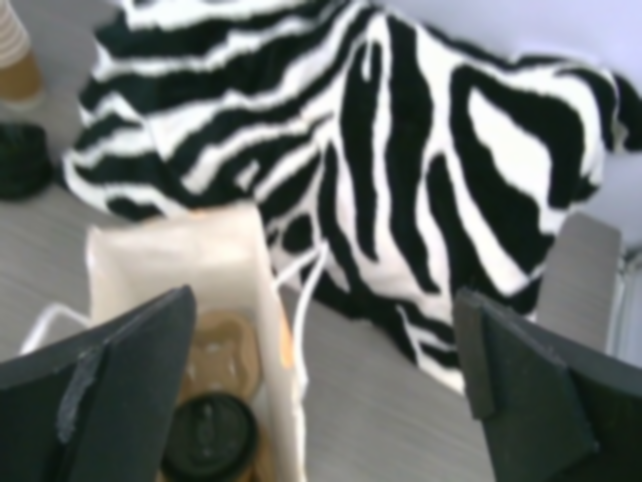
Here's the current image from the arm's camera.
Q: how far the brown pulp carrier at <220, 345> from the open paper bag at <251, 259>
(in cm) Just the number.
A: 18.6
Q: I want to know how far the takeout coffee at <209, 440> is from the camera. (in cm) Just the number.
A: 39.2
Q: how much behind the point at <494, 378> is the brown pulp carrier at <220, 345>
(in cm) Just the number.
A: 41.7
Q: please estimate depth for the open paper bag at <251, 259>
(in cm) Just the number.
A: 39.2
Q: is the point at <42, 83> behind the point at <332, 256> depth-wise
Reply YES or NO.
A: YES
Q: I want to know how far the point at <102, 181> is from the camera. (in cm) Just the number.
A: 59.7
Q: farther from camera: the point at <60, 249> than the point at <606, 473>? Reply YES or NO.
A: YES
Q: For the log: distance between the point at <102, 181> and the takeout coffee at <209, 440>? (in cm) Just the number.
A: 37.1
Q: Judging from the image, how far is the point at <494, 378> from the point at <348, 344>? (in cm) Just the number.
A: 46.5
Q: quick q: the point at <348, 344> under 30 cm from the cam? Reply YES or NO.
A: NO
